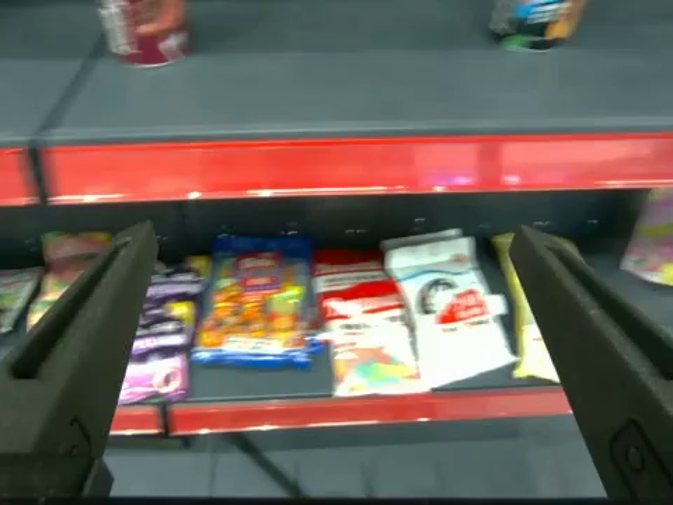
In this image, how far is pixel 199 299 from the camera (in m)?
0.71

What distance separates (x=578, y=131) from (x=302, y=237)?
52.4 centimetres

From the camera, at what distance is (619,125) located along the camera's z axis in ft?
1.16

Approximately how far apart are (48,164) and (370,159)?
9.19 inches

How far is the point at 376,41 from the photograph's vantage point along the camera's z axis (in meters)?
0.46

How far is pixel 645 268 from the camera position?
0.81 meters

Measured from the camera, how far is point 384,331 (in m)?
0.67

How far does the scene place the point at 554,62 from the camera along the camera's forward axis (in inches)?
16.98

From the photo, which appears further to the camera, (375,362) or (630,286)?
(630,286)

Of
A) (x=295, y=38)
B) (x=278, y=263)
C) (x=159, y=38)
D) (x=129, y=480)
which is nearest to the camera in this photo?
(x=159, y=38)

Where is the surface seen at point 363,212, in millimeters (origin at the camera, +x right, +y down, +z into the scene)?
(46, -67, 794)

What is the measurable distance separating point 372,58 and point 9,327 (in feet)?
2.22

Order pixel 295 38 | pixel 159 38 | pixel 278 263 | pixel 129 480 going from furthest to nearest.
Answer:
pixel 129 480
pixel 278 263
pixel 295 38
pixel 159 38

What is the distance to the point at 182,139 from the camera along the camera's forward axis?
1.056ft

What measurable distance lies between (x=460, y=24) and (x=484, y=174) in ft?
0.75

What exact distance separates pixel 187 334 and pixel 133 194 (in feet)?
1.27

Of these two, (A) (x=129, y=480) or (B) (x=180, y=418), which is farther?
(A) (x=129, y=480)

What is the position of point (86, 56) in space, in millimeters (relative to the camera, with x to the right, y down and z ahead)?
(-239, -187, 424)

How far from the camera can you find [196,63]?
0.41 metres

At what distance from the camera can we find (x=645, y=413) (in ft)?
0.27

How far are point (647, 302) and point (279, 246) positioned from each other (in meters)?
0.61

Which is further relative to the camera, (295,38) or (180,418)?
(180,418)

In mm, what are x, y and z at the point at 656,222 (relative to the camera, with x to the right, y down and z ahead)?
(514, -48, 776)
